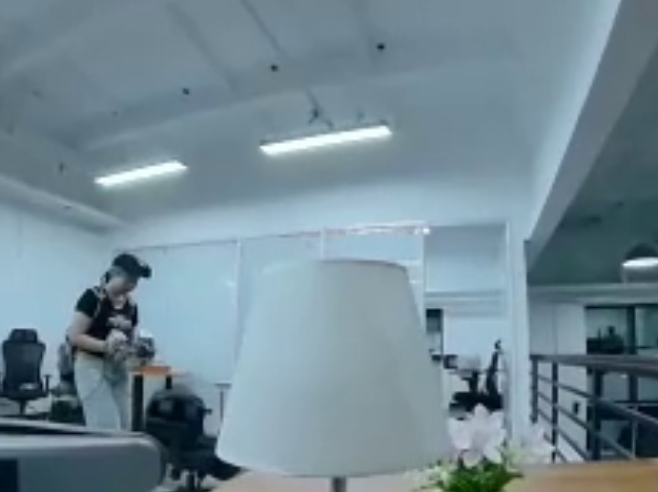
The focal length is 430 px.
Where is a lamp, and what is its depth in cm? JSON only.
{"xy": [330, 367], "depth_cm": 31.2}
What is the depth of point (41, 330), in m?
4.651
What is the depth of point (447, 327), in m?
4.964
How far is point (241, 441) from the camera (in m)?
0.310
